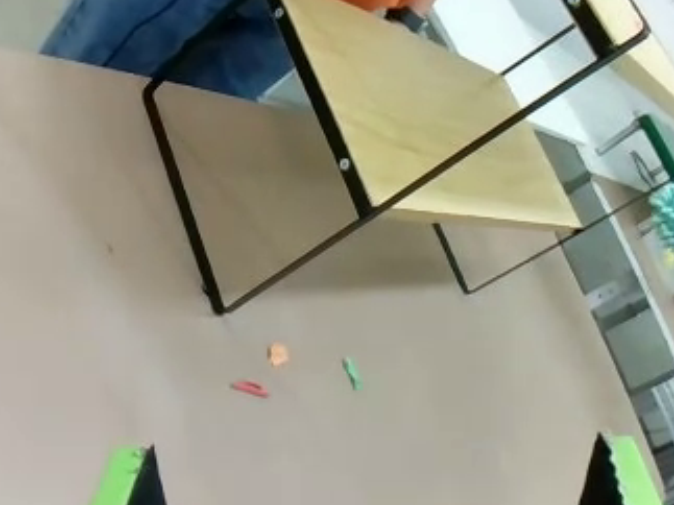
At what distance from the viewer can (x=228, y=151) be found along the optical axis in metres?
0.722

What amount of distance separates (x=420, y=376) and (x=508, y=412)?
17.1cm

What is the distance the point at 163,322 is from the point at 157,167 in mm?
156

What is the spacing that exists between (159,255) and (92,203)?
0.221ft

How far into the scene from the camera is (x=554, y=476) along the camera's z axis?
2.869 feet

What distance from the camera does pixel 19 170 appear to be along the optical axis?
515 millimetres

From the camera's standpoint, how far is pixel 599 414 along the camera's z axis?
43.41 inches

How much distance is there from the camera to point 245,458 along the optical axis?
53.5 centimetres

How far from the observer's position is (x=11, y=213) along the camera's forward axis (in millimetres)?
490

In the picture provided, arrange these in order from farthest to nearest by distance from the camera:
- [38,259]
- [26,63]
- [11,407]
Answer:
[26,63] → [38,259] → [11,407]

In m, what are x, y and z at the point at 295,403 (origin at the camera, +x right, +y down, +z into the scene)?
(-0.034, 0.124, 0.607)

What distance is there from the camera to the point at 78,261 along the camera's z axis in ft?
1.690

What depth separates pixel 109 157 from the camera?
1.955ft

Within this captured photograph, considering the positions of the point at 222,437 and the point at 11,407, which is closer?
the point at 11,407

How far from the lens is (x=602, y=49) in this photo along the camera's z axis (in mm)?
391

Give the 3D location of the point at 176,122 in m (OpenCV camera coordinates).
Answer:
(-0.149, -0.122, 0.683)

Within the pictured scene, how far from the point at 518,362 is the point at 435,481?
1.053ft

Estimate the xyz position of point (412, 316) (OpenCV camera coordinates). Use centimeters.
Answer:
(8.3, 6.9, 81.9)

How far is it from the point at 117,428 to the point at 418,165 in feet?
0.978

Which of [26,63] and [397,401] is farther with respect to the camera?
[397,401]

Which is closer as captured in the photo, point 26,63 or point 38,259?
point 38,259

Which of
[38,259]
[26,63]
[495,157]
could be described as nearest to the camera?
[38,259]

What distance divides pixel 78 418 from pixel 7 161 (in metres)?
0.199
